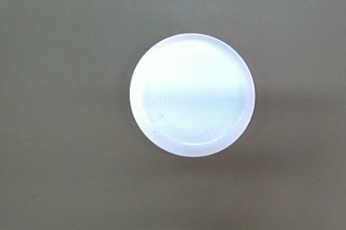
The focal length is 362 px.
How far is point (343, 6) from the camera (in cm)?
52.0
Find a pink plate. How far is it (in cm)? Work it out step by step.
Location: (191, 95)
Endpoints: (135, 66), (248, 123)
Size in the image = √((248 - 135)² + (123 - 66)²) = 127 px
Actual size ≈ 18.5 cm
Distance = focal length · actual size / size in the image = 362 · 18.5 / 127 = 52.7 cm
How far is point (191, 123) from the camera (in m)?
0.555
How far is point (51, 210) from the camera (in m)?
0.596
